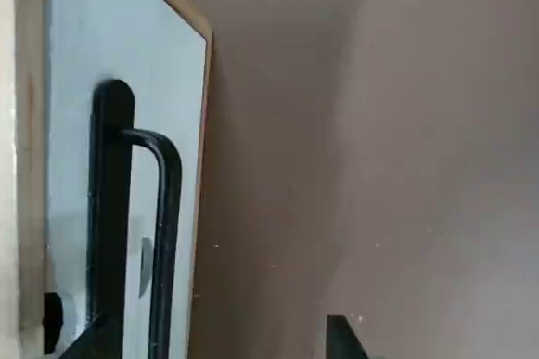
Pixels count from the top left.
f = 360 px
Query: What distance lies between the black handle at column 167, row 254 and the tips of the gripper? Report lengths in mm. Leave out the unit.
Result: 38
